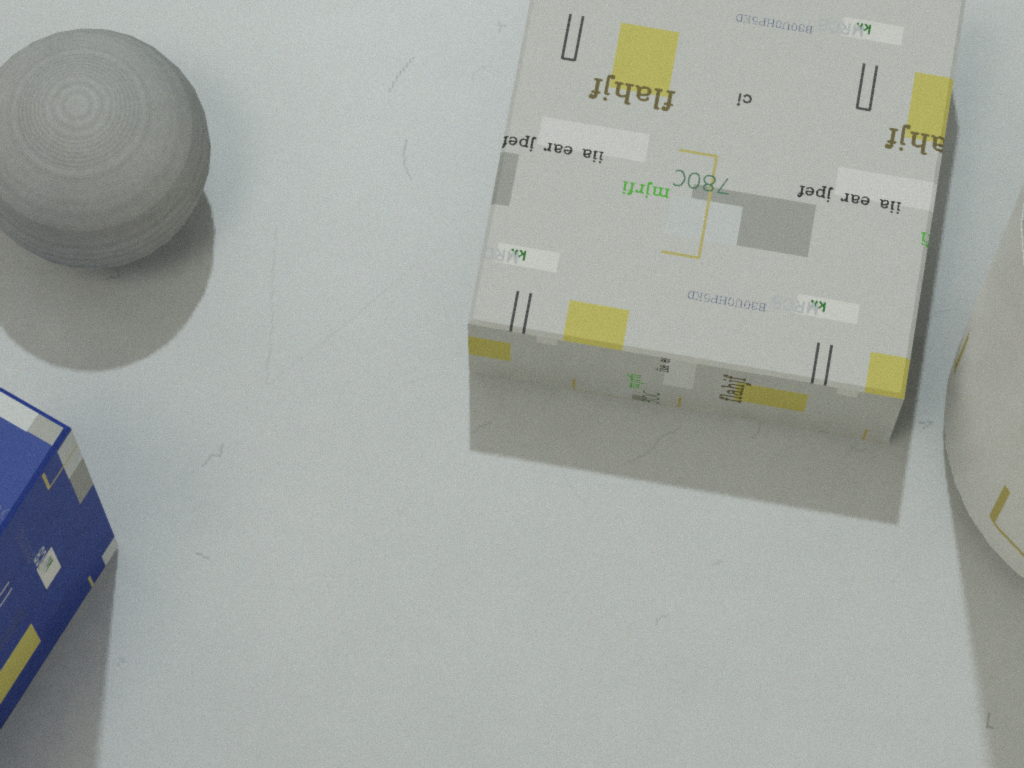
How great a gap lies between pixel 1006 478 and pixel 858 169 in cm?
6.4

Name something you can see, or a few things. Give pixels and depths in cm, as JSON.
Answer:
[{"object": "ball", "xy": [98, 148], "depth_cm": 62.2}]

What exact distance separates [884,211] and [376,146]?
3.85 inches

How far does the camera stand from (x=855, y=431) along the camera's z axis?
64.6 centimetres

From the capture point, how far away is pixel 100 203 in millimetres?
625

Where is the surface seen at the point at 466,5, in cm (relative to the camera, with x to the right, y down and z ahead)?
(-0.9, -7.1, 67.5)

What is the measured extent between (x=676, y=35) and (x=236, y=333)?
96mm

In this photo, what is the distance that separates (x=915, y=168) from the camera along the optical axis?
2.082 ft

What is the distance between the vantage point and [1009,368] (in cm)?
57.6

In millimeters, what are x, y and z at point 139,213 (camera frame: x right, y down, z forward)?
(-65, -30, 629)

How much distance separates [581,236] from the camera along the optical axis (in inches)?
24.83

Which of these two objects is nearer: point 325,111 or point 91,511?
point 91,511

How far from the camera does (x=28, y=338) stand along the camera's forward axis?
655mm

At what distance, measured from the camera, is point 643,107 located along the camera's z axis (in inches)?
25.11

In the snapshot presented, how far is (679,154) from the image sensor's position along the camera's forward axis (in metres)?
0.635

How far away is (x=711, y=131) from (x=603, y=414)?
0.056 meters

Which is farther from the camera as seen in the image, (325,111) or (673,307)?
(325,111)
